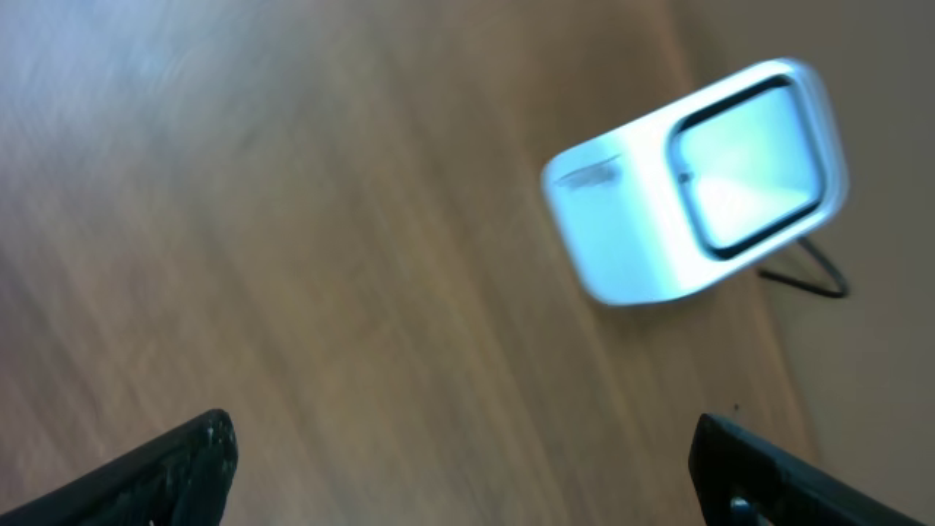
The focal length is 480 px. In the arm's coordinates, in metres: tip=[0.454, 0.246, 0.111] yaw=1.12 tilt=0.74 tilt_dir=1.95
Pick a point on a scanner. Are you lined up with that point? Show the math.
Scanner: pixel (687, 184)
Going straight down, the gripper lands at: (312, 368)
Offset right in the picture ≈ 0.154 m
Offset up in the picture ≈ 0.084 m
Picture right, in the arm's axes = (cos(yaw), sin(yaw)) = (cos(1.12), sin(1.12)) = (0.436, 0.900)
Picture up, in the arm's axes = (-sin(yaw), cos(yaw)) = (-0.900, 0.436)
Move = offset right × picture right + offset up × picture up = 0.154 × (0.436, 0.900) + 0.084 × (-0.900, 0.436) = (-0.008, 0.175) m
Goal = tip + move = (0.454, 0.246) + (-0.008, 0.175) = (0.446, 0.421) m
Distance to move = √((-0.008)² + 0.175²) = 0.175 m
Lined up (within 0.02 m)? 0.175 ≥ 0.02, so no
